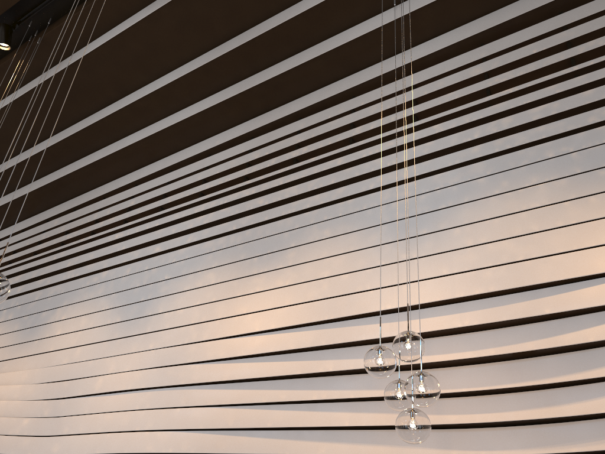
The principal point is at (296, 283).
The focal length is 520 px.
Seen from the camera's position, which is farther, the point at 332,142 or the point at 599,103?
the point at 332,142

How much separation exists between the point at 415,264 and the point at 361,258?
1.42ft

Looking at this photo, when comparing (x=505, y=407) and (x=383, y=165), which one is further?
(x=383, y=165)

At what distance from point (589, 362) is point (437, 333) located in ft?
2.90

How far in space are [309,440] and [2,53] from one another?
5.48 metres

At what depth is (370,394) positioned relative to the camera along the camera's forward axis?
356 centimetres

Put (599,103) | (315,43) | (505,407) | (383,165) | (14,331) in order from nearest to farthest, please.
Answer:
1. (505,407)
2. (599,103)
3. (383,165)
4. (315,43)
5. (14,331)

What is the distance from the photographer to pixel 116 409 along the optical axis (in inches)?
180

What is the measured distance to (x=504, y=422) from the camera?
3192 mm

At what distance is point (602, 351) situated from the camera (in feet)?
9.52

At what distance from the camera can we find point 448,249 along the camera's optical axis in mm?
3514

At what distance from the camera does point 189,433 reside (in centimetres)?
410

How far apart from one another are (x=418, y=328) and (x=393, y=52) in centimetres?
268

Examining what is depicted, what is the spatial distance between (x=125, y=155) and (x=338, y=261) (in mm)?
3521

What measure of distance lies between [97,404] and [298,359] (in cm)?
209

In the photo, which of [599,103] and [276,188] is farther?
[276,188]

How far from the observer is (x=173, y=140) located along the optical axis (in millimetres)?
5919

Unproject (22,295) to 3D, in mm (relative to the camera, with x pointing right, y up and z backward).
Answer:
(-3441, -149, -6535)

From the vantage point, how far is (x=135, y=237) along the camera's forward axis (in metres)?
5.64

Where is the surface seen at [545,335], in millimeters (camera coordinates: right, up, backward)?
(1459, -306, -3058)

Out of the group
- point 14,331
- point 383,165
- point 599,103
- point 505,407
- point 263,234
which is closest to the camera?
point 505,407

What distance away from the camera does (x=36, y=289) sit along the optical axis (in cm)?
634

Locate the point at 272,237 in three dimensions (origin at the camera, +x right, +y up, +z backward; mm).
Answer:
(-210, 392, -4490)
